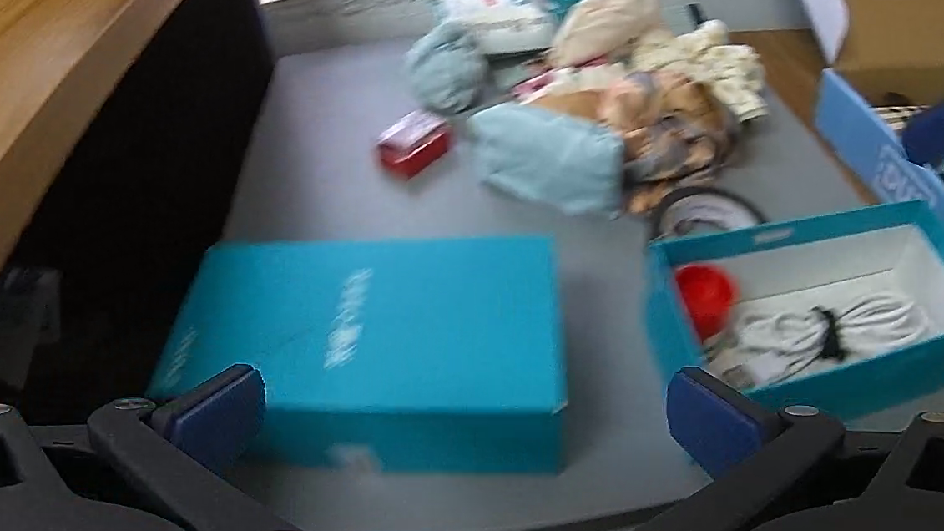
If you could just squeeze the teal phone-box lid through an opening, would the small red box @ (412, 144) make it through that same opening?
yes
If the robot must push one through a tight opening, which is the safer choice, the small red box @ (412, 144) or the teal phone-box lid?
the small red box
